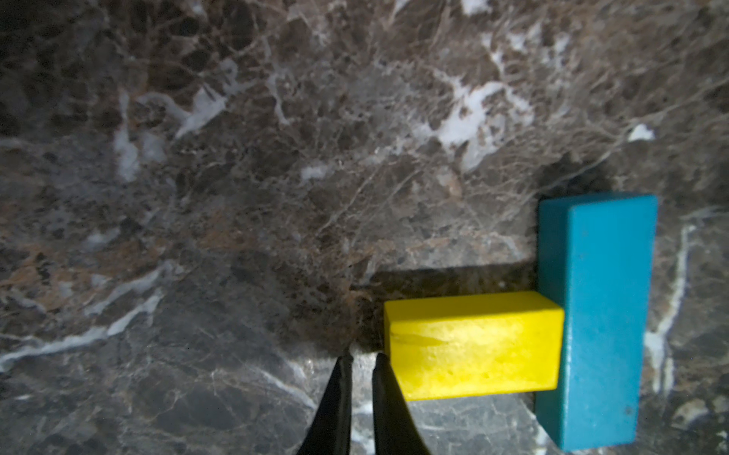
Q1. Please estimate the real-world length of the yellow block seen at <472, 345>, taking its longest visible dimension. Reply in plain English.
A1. About 61 mm, I think.

